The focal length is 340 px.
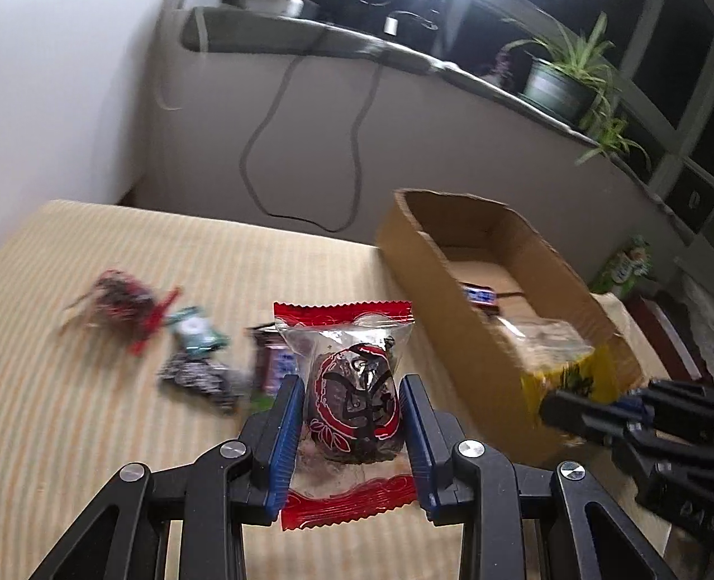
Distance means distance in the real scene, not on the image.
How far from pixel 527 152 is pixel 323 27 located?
1.467 ft

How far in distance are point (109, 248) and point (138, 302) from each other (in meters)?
0.10

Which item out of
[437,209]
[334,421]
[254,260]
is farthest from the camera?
[437,209]

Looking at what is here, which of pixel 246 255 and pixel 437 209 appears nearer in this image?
pixel 246 255

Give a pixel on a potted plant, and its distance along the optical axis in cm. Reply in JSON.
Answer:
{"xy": [560, 81], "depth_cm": 52.7}

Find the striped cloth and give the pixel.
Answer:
[52,372]

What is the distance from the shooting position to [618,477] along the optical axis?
0.671 feet

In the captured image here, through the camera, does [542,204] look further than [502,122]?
Yes

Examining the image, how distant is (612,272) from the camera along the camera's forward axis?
0.79 metres

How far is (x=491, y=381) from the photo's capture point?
0.20 metres

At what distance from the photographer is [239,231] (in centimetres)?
29.0

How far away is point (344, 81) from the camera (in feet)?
1.57

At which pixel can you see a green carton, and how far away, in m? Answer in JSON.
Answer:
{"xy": [627, 266], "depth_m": 0.741}

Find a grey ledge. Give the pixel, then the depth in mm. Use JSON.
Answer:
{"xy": [303, 37], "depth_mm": 425}

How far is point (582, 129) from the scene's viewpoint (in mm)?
563

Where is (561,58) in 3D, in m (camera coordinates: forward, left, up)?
(0.524, -0.446, 0.506)

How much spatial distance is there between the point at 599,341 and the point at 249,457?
33.3 cm

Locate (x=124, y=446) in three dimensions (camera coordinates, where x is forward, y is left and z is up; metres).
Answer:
(0.136, 0.122, -0.081)

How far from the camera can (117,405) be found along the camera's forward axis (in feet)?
0.49

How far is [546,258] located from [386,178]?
14.21 inches

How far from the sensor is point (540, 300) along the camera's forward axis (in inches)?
13.30
